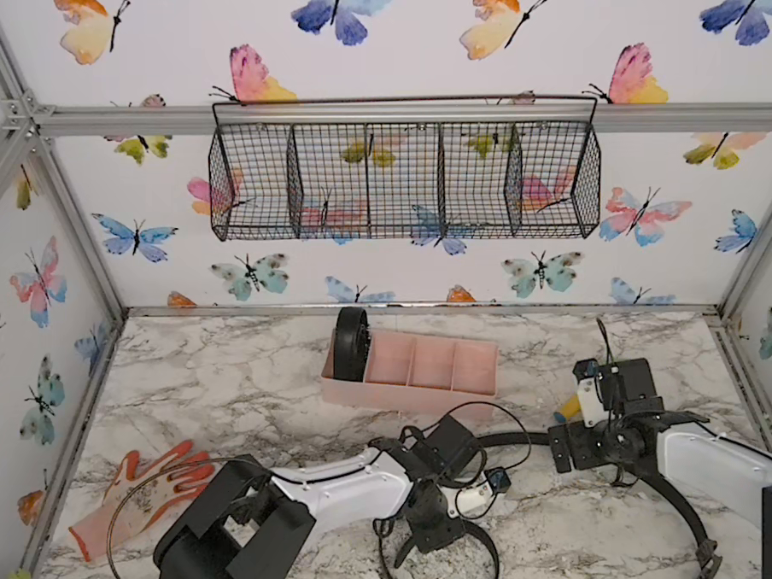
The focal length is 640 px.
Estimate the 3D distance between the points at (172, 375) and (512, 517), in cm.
63.6
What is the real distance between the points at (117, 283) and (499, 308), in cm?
73.7
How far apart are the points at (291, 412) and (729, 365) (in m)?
0.794
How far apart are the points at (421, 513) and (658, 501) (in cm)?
44.6
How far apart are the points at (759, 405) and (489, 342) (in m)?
0.493
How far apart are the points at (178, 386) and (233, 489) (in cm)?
64.1
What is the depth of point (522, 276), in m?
1.240
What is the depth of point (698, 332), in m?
1.205
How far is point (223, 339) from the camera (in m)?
1.194
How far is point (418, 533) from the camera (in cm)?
85.6
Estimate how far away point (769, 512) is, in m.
0.505
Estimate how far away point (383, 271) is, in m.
1.229
